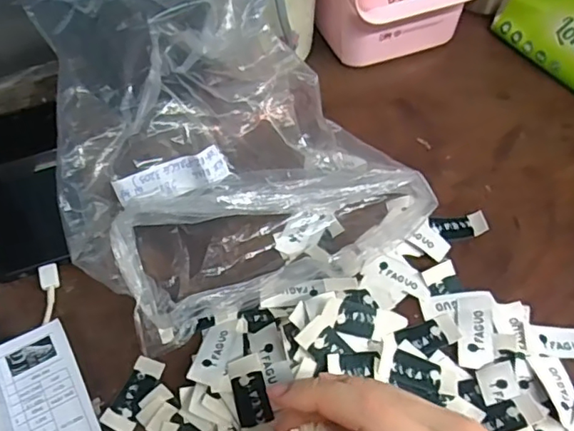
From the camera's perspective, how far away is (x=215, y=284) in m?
0.368

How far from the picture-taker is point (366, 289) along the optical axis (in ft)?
1.176

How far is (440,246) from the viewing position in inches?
15.16

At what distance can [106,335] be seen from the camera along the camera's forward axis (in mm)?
343

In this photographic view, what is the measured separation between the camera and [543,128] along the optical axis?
45.4 cm

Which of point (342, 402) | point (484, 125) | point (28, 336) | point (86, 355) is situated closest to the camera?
point (342, 402)

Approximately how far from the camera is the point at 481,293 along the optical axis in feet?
1.191

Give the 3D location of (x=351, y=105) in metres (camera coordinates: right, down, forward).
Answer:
(0.051, -0.089, 0.473)

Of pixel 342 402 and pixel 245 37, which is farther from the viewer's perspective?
pixel 245 37

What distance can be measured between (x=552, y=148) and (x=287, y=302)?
238 mm

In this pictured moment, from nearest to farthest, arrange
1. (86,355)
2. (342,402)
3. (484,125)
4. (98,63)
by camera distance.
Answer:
(342,402) < (86,355) < (98,63) < (484,125)

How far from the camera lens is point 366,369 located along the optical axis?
322 mm

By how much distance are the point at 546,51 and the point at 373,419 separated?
0.373 metres

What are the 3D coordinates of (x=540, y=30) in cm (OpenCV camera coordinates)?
(19.9, -14.6, 48.0)

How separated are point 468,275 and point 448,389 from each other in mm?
86

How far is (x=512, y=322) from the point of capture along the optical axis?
1.164ft

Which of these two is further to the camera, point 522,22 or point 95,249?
point 522,22

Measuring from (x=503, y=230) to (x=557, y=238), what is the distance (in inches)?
1.35

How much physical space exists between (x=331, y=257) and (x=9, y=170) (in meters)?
0.378

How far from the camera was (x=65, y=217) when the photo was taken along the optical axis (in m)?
0.360

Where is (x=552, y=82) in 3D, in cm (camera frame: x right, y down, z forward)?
(21.0, -10.5, 48.1)

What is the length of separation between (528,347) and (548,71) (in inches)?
9.74

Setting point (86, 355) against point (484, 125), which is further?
point (484, 125)
